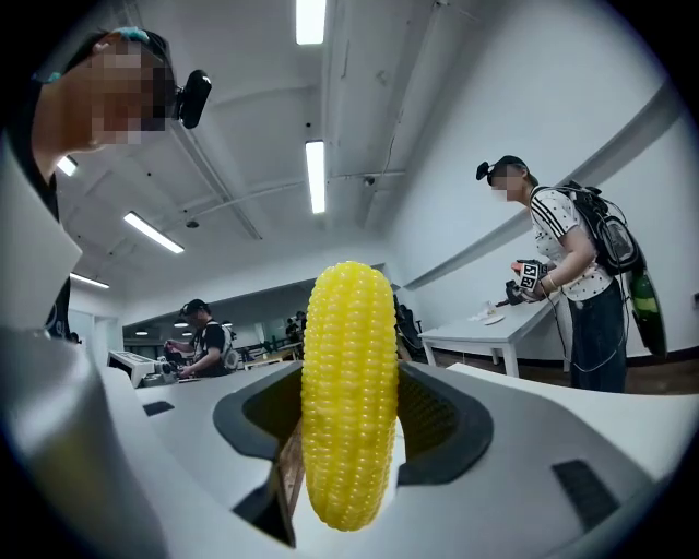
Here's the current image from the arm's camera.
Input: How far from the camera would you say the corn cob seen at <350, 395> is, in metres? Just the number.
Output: 0.07
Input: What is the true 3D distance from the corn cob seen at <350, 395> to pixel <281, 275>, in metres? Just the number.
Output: 3.56
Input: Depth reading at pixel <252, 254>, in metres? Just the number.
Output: 3.33
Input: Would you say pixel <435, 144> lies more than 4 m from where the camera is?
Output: nope
